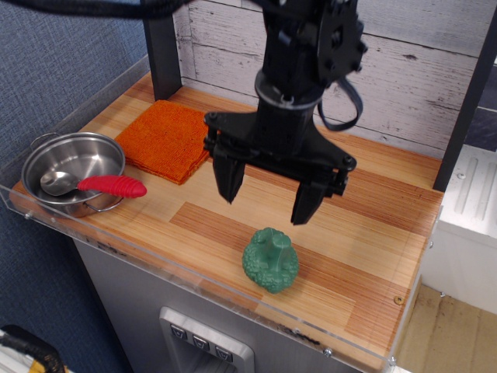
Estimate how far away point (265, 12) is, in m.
0.246
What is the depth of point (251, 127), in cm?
30.6
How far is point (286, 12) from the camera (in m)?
0.198
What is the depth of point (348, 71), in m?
0.259
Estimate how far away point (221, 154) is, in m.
0.312
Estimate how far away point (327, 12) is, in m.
0.210
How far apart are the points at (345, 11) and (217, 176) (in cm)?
14.9
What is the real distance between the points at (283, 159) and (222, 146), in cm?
4.2
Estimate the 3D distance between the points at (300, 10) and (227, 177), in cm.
14.6
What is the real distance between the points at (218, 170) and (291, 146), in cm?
6.1
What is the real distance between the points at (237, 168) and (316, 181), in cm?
6.2
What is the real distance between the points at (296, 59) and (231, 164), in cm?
9.8
